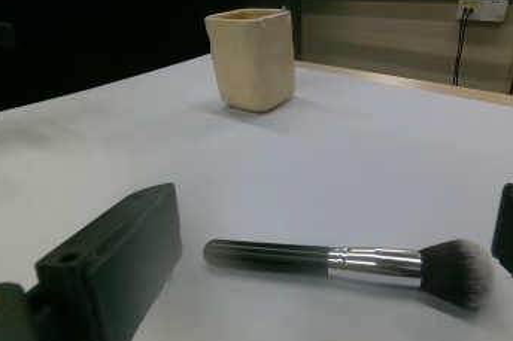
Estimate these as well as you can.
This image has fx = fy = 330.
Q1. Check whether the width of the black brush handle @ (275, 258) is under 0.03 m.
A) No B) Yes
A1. B)

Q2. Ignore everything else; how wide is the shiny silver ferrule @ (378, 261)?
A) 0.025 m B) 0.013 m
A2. B)

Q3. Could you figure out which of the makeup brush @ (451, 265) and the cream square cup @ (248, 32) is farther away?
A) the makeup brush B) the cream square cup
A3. B)

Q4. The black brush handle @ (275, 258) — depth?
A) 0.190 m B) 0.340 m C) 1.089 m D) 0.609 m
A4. A)

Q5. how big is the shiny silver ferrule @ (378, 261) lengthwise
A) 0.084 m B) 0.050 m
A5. B)

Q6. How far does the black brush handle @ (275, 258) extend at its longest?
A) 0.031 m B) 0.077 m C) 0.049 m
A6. B)

